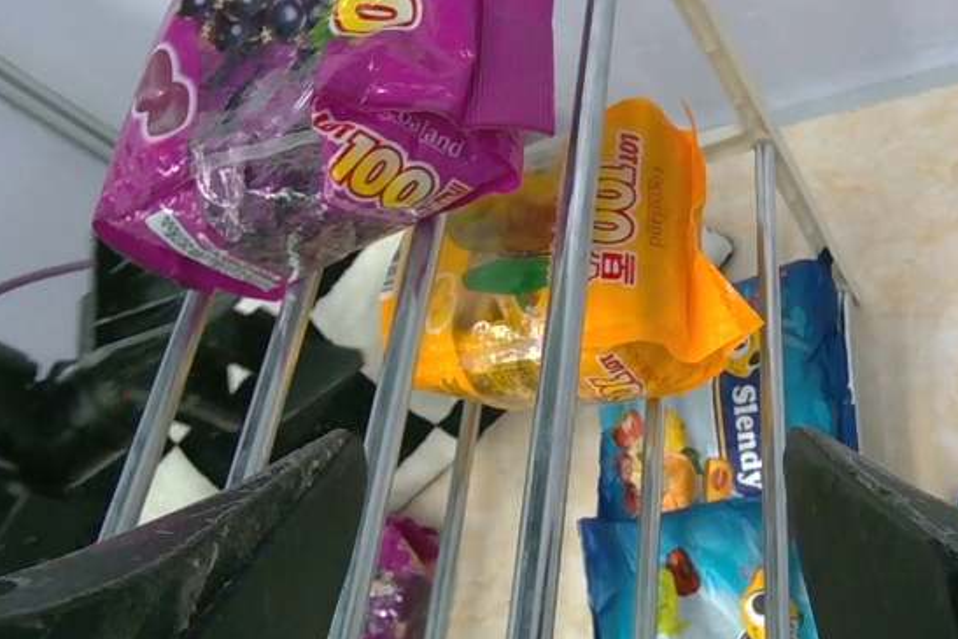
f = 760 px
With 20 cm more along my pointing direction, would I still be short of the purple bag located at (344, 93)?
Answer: nope
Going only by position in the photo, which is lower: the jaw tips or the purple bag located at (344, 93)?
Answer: the jaw tips
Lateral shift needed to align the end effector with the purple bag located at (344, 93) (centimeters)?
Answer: 6.2 cm left
